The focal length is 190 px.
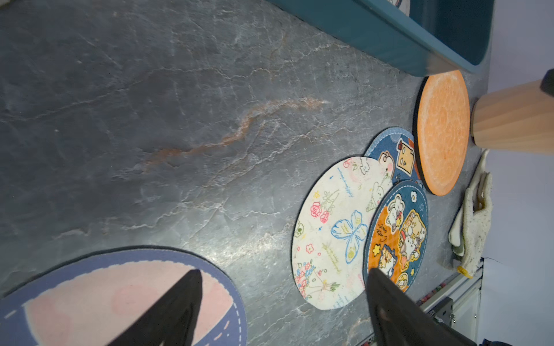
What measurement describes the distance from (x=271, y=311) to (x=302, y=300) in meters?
0.04

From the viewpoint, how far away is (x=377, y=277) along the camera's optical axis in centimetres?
8.6

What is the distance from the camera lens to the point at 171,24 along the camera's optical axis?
13.3 cm

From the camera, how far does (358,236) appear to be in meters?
0.25

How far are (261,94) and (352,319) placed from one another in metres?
0.29

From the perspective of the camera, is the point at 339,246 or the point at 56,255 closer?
the point at 56,255

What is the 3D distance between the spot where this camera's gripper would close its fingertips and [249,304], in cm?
11.1

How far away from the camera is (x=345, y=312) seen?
25.2cm

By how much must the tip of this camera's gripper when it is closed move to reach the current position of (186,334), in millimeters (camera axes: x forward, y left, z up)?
(-13, 39, -15)

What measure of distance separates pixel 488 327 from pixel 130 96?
0.91 m

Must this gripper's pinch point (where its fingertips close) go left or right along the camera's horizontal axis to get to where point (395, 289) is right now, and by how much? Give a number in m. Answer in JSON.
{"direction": "right", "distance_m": 0.046}

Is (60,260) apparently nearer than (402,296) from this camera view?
No

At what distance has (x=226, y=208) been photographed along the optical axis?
16.1 cm

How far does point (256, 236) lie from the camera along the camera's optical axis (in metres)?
0.18

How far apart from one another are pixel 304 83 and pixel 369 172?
0.438 feet

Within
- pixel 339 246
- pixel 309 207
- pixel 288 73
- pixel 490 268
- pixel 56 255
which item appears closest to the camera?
pixel 56 255

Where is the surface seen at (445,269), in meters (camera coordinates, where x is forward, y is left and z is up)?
(0.400, -0.345, -0.192)

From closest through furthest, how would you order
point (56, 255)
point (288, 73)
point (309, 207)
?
point (56, 255) < point (288, 73) < point (309, 207)

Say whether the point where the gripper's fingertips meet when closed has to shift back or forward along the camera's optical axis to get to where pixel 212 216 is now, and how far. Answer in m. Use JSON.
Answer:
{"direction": "forward", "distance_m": 0.061}

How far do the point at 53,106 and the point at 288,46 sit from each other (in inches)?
6.68

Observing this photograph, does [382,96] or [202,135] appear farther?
[382,96]

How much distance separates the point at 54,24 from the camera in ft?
0.35

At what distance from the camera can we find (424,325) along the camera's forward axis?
62 millimetres

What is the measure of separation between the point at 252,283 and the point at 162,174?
4.71 inches

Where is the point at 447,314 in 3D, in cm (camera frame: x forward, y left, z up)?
(38.4, -33.6, -26.8)

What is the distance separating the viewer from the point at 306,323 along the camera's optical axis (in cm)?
21.8

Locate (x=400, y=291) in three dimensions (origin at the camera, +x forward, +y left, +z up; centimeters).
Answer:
(7.6, -4.8, -4.5)
